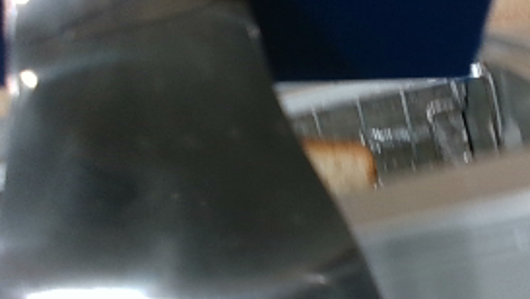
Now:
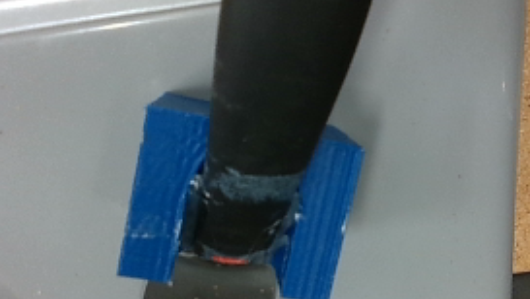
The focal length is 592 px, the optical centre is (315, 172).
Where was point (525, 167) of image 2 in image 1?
out of view
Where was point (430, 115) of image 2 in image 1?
out of view
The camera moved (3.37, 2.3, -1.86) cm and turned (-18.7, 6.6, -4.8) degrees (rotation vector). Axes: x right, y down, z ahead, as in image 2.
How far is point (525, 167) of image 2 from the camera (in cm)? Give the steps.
In image 1: out of view, so can't triangulate
Depth ≈ 48.1 cm
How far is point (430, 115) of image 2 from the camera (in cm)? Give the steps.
In image 1: out of view, so can't triangulate
Depth ≈ 17.7 cm
